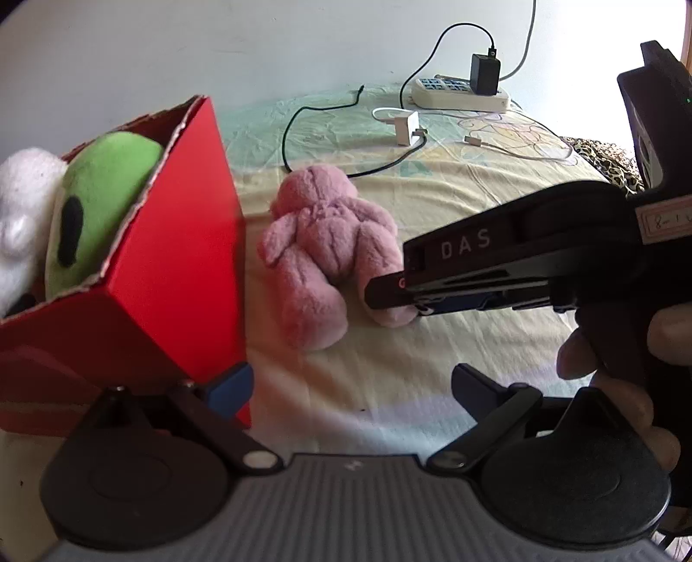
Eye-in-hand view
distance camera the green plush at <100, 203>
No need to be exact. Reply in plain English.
The camera sees the green plush at <100, 203> at a depth of 9 centimeters.
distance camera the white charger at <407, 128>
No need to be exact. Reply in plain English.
The camera sees the white charger at <407, 128> at a depth of 34 centimeters.
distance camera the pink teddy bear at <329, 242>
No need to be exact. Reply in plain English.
The camera sees the pink teddy bear at <329, 242> at a depth of 21 centimeters.
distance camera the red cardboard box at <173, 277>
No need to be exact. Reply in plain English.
The camera sees the red cardboard box at <173, 277> at a depth of 11 centimeters.
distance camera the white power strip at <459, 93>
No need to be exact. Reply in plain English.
The camera sees the white power strip at <459, 93> at a depth of 43 centimeters.
